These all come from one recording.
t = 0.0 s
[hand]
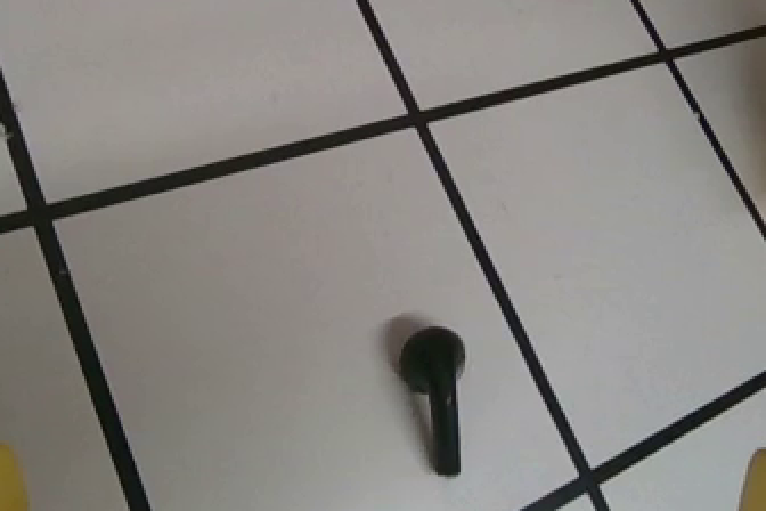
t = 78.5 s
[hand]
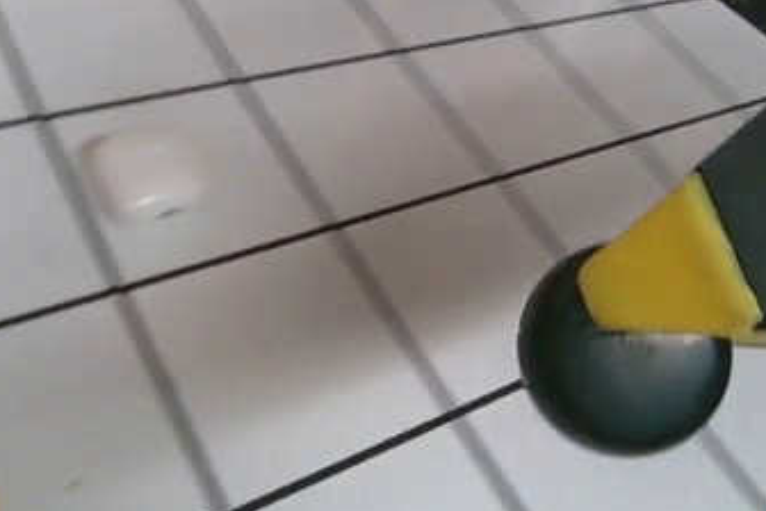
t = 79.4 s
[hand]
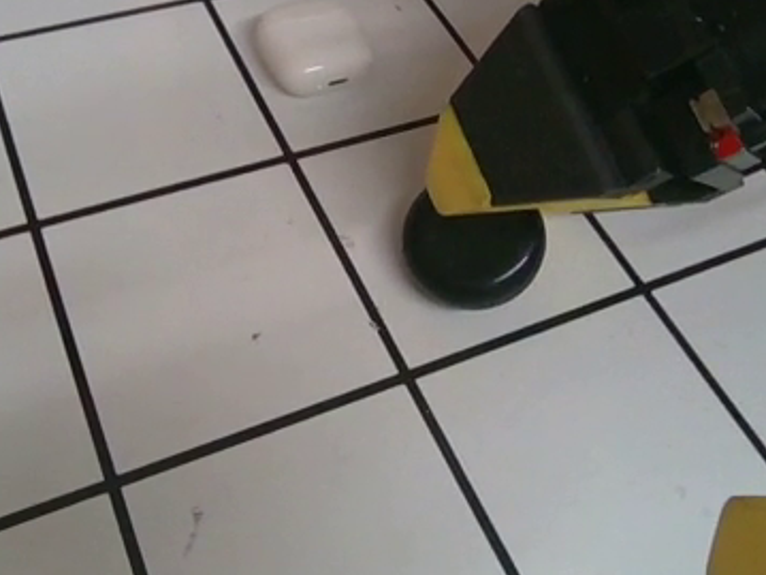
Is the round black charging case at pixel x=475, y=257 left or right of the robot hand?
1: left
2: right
2: right
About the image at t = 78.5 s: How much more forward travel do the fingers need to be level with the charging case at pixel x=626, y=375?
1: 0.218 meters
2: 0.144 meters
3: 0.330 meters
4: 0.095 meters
4: 0.095 meters
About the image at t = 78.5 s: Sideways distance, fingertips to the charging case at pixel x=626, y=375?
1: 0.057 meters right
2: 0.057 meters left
1: 0.057 meters right
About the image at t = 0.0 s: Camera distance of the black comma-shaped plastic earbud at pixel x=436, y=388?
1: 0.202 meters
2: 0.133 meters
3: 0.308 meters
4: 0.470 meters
1: 0.202 meters
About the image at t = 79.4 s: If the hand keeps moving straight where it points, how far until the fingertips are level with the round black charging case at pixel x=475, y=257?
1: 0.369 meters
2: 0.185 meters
2: 0.185 meters
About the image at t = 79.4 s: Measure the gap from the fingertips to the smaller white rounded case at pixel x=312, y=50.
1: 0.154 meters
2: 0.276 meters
2: 0.276 meters
